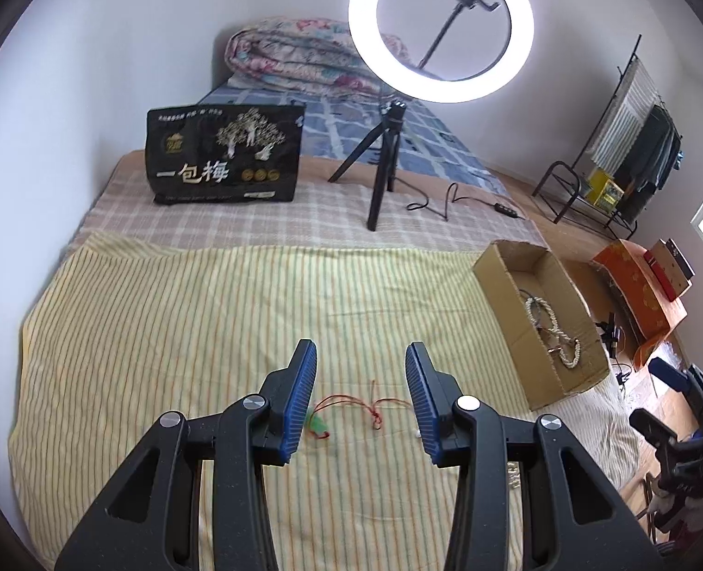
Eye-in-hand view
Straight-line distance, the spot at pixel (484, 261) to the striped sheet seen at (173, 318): 42.4 centimeters.
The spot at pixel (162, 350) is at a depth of 23.6 centimeters.
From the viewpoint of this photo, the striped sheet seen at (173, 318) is 26.0 centimeters away.
